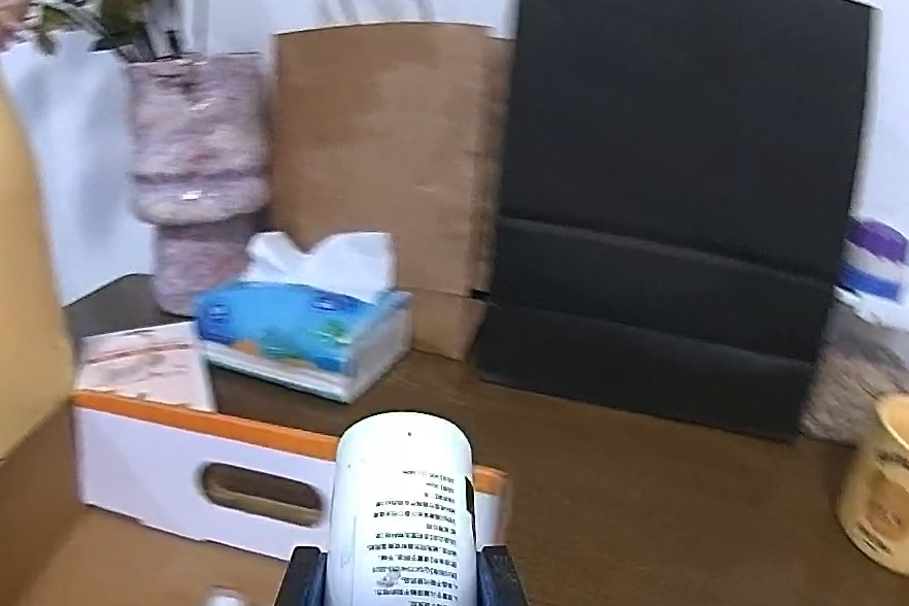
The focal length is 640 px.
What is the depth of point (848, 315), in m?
0.363
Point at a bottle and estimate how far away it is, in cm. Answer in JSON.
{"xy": [401, 565], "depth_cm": 10.5}
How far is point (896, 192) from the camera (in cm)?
39.1
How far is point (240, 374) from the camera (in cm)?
47.3
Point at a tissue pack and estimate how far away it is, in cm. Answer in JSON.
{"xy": [321, 342], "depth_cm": 42.5}
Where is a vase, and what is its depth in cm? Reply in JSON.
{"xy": [195, 109], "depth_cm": 46.1}
